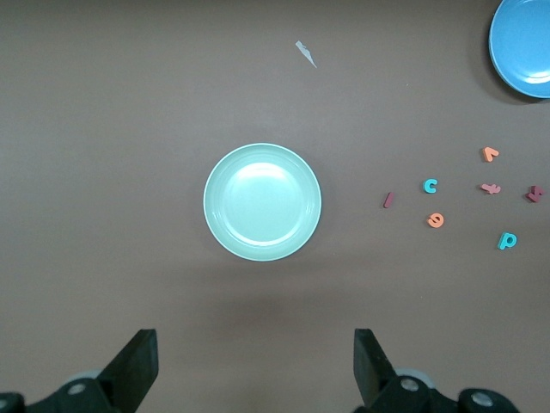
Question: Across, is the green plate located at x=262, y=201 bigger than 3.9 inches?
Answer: Yes

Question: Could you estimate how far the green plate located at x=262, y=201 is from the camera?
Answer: 576 millimetres

